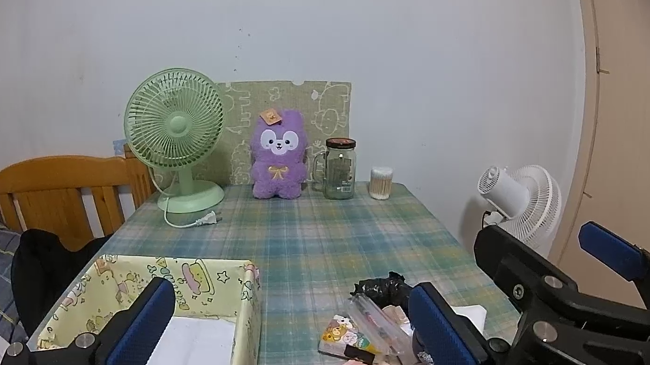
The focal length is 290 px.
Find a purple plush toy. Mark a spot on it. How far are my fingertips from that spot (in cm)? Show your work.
Where the fingertips would meet: pixel (289, 273), depth ≈ 13.1 cm
Purple plush toy: pixel (277, 147), depth ≈ 67.0 cm
Ahead = object depth − fingertip depth = 67.0 − 13.1 = 53.9 cm
Right of the fingertips ≈ -2.9 cm
Down from the fingertips ≈ -15.6 cm
Total distance = √(ahead² + right² + down²) = √(53.9² + (-2.9)² + (-15.6)²) = 56.2 cm
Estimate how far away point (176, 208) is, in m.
0.632
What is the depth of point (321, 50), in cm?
66.1
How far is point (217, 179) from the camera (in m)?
0.786
